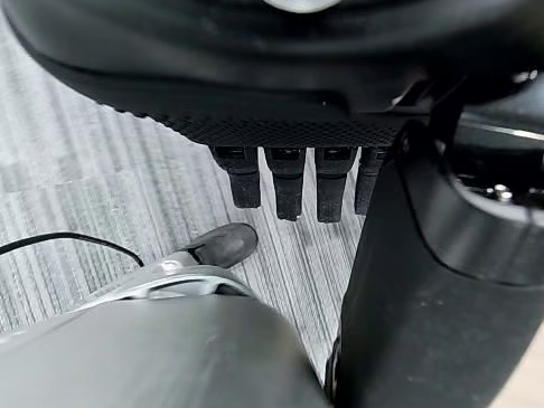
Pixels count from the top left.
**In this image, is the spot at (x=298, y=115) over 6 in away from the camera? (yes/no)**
no

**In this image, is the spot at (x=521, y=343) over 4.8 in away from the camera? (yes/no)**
no

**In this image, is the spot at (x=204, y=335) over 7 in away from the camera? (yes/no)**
no

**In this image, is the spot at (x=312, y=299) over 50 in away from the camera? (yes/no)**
no

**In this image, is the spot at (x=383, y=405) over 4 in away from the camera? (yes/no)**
no

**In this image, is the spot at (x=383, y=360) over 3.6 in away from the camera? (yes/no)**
no

